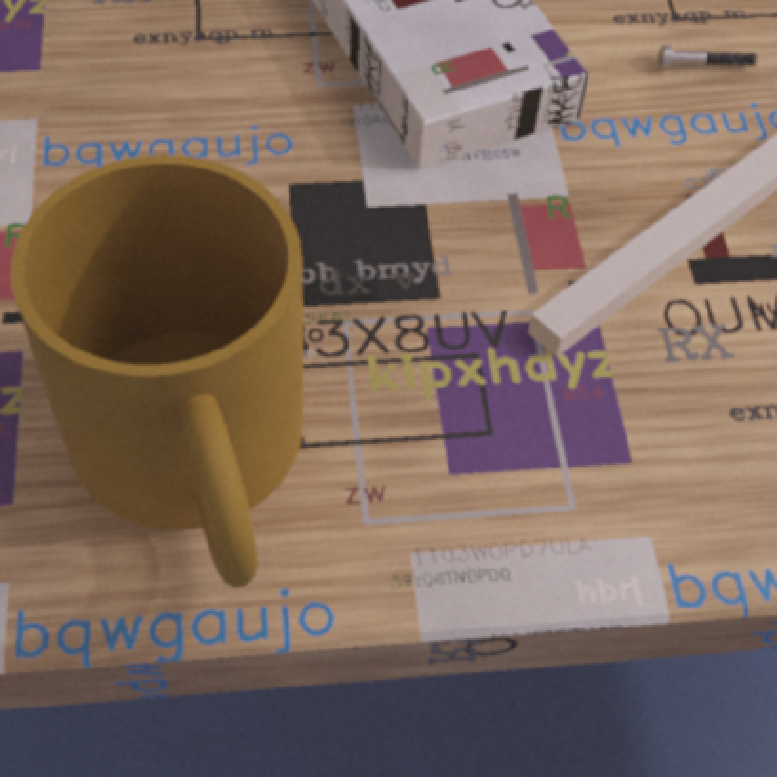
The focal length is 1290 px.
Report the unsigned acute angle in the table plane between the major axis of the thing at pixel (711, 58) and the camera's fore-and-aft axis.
86°
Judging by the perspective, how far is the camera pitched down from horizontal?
55°
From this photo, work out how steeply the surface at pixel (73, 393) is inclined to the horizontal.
90°
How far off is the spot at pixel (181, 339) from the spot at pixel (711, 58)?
0.235 meters
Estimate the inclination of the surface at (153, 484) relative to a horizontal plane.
89°
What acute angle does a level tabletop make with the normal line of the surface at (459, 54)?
90°
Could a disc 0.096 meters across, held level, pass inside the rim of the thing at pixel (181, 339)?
No
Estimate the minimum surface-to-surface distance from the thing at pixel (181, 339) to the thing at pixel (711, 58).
0.199 meters
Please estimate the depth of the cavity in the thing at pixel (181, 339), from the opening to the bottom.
0.075 meters
